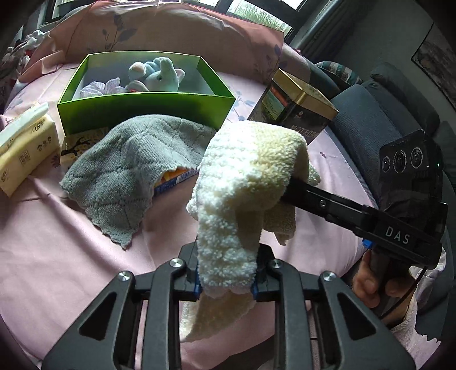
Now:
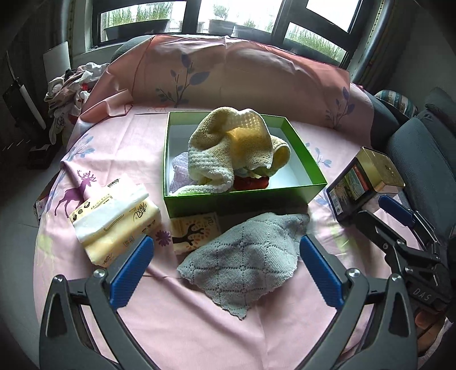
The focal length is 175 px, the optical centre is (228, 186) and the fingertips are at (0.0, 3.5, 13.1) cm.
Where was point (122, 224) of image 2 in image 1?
[21, 138]
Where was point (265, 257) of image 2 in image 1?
[138, 145]
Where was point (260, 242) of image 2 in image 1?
[136, 132]
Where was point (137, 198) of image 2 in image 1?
[37, 113]
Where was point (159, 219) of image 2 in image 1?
[56, 139]
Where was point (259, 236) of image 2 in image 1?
[137, 127]
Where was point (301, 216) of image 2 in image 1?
[201, 126]
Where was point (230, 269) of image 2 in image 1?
[107, 174]
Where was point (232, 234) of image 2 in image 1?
[111, 133]
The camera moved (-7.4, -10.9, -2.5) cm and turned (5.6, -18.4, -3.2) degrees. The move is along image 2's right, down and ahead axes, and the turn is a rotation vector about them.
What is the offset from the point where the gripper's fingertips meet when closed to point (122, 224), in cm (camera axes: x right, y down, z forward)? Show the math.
Same point in image 1: (21, 138)
Lens distortion: too large to triangulate
Depth by eye ≈ 19.1 cm
Right of the camera ≈ -13.6 cm
Down from the camera ≈ 5.0 cm
From the fingertips = (right, down, depth) − fingertips = (-13.6, 5.0, 19.1) − (0.0, 3.5, 13.1) = (-13.6, 1.5, 6.0) cm
Between the fingers? no
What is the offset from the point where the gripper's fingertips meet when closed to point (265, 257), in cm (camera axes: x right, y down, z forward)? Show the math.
Same point in image 1: (138, 145)
Lens distortion: too large to triangulate
Depth by eye ≈ 19.1 cm
Right of the camera ≈ 4.3 cm
Down from the camera ≈ 8.4 cm
From the fingertips = (right, down, depth) − fingertips = (4.3, 8.4, 19.1) − (0.0, 3.5, 13.1) = (4.3, 4.9, 6.0) cm
Between the fingers? no
